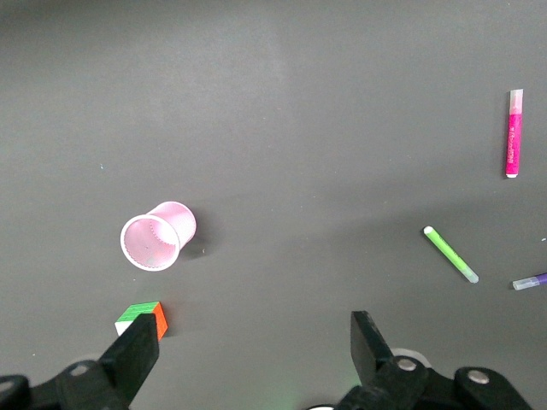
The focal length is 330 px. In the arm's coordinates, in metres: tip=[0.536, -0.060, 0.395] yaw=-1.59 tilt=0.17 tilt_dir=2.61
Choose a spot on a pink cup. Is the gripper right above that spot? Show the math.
Pink cup: at (152, 238)
Spot straight below the gripper: (290, 189)
Gap right in the image ≈ -0.234 m
Gap up in the image ≈ -0.079 m
Image right, in the arm's axes = (cos(yaw), sin(yaw)) = (cos(-1.59), sin(-1.59)) = (-0.019, -1.000)
Image up, in the arm's axes = (-sin(yaw), cos(yaw)) = (1.000, -0.019)
Move = gap right × image right + gap up × image up = -0.234 × (-0.019, -1.000) + (-0.079) × (1.000, -0.019) = (-0.075, 0.236) m
Target = tip + move = (0.536, -0.060) + (-0.075, 0.236) = (0.461, 0.176) m
Distance to move = √((-0.075)² + 0.236²) = 0.248 m
Lined up (within 0.02 m)? 0.248 ≥ 0.02, so no
